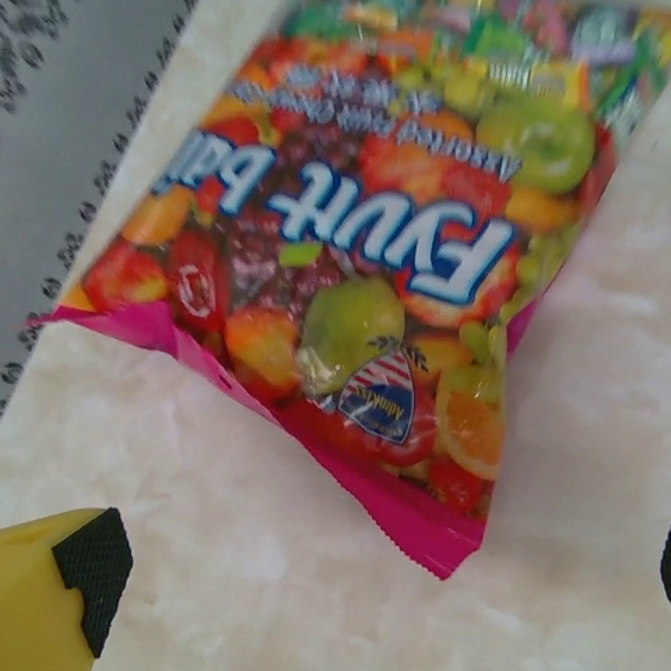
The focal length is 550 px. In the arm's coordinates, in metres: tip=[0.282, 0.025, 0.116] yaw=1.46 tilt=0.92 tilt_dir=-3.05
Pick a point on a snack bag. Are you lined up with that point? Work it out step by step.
Snack bag: pixel (345, 250)
Where the gripper would land, going straight down: (456, 563)
Error right in the picture ≈ -0.032 m
Error up in the picture ≈ 0.101 m
Picture right, in the arm's axes = (cos(yaw), sin(yaw)) = (cos(1.46), sin(1.46)) = (0.111, 0.994)
Picture up, in the arm's axes = (-sin(yaw), cos(yaw)) = (-0.994, 0.111)
Move = error right × picture right + error up × picture up = -0.032 × (0.111, 0.994) + 0.101 × (-0.994, 0.111) = (-0.104, -0.021) m
New position = tip + move = (0.282, 0.025) + (-0.104, -0.021) = (0.178, 0.004) m
Length of the move = √((-0.104)² + (-0.021)²) = 0.106 m
Lined up (within 0.02 m)? 0.106 ≥ 0.02, so no
